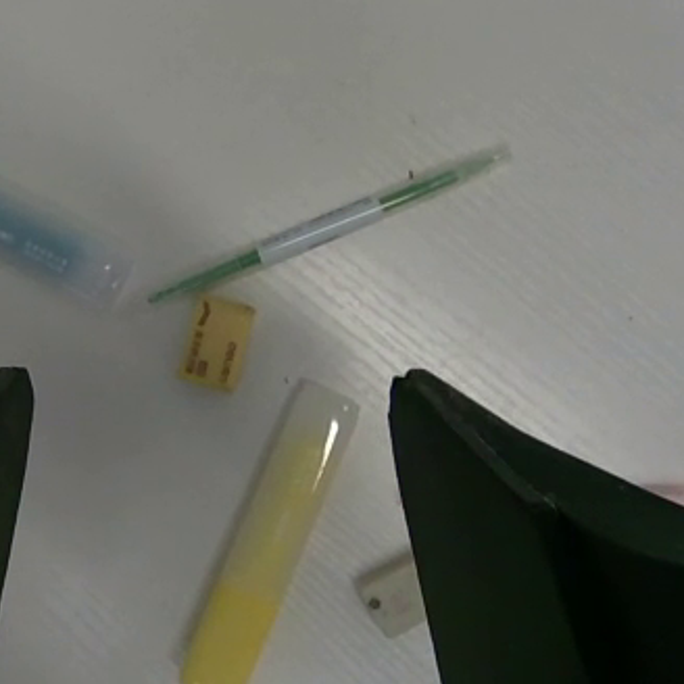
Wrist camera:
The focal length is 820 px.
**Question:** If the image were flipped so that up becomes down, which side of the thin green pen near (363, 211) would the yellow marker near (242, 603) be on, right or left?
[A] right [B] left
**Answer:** B

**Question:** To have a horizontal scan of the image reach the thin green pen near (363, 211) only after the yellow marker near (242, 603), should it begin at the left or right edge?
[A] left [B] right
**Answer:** A

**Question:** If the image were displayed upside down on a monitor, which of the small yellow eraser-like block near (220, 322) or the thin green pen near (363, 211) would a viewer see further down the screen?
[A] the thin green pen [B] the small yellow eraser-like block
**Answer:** A

